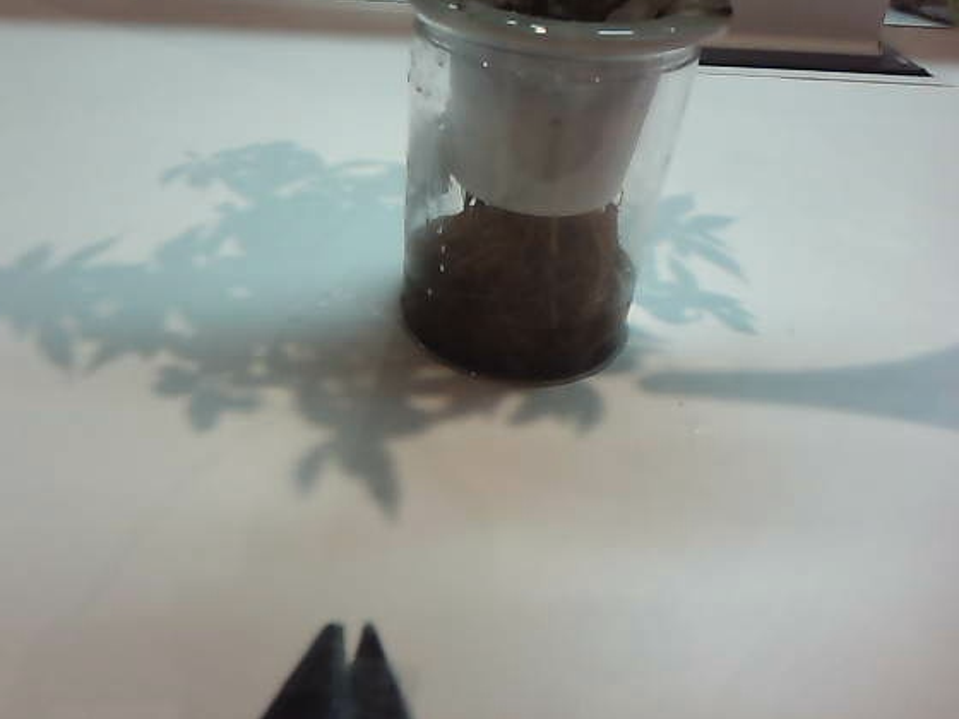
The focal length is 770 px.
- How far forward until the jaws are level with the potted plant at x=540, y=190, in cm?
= 20.7
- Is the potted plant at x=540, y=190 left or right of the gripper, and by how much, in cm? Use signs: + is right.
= +4.9
